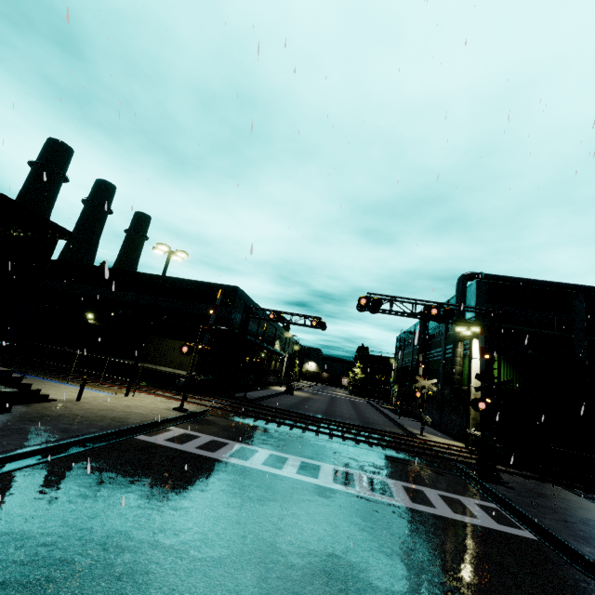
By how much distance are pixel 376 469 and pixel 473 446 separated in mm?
16041

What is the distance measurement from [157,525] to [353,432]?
641 inches

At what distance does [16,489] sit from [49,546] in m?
2.55

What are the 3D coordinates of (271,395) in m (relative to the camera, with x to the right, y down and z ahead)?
(-3.31, 12.68, 38.47)

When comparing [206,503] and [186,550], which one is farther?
[206,503]

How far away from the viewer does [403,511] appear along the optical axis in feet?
31.6

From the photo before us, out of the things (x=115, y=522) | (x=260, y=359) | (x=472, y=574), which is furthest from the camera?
(x=260, y=359)

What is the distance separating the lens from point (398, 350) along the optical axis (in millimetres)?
64500

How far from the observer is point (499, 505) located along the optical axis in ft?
39.0

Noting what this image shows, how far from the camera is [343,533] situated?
755cm

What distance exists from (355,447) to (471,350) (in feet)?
49.6

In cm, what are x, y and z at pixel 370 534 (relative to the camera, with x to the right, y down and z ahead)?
(190, 617, 776)

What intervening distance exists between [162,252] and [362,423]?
77.6 feet

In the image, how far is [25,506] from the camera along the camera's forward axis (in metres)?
6.19

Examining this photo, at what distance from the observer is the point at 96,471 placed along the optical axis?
8328mm

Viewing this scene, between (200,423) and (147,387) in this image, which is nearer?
(200,423)

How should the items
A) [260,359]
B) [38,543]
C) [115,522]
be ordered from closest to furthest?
[38,543] → [115,522] → [260,359]

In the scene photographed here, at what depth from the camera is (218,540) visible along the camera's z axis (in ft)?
20.6

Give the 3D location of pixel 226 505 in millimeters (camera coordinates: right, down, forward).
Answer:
(-1873, 5473, 7836)

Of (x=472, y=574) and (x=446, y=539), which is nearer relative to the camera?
(x=472, y=574)

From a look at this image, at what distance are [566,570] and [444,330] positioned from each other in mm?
29652

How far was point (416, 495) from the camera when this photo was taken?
1145cm

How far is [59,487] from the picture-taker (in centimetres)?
715
